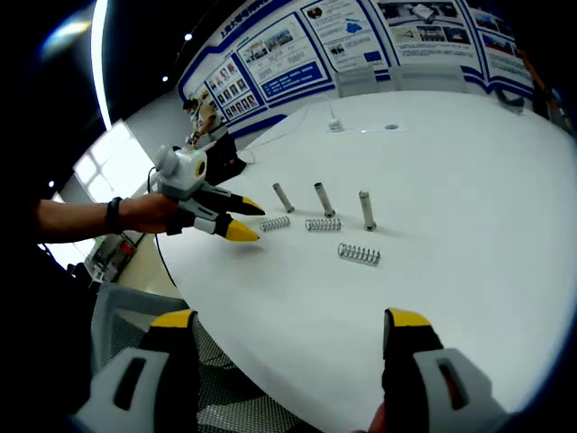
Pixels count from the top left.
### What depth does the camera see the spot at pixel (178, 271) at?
Roughly 14.2 in.

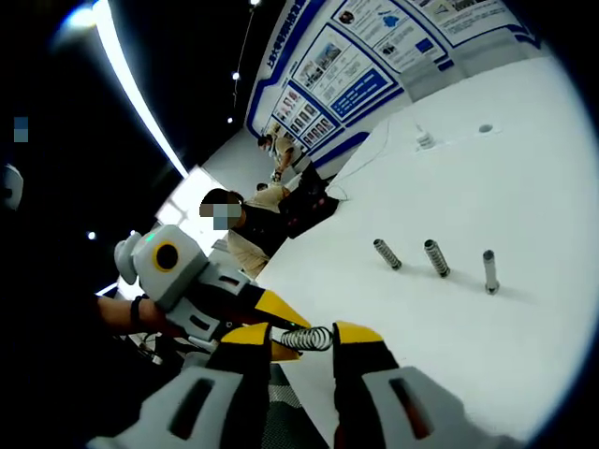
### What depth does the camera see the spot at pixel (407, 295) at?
Roughly 8.4 in.

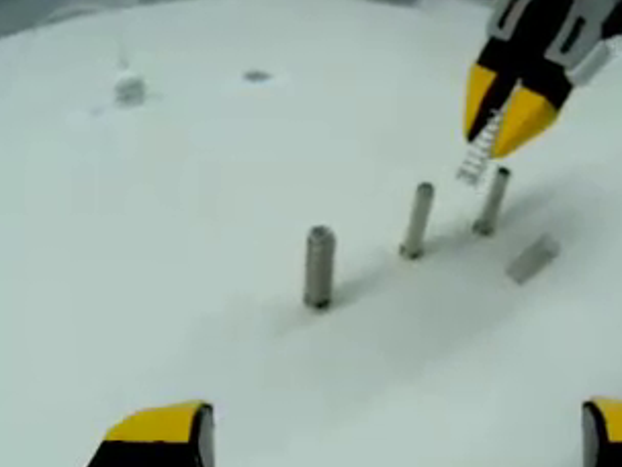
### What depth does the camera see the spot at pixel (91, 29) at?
Roughly 28.6 in.

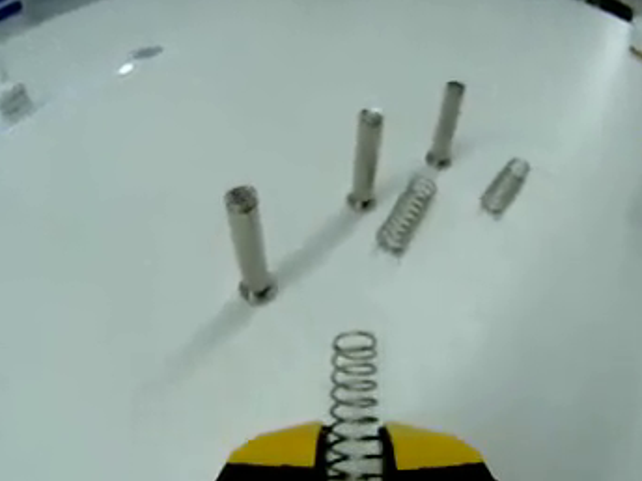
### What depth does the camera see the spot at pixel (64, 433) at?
Roughly 5.0 in.

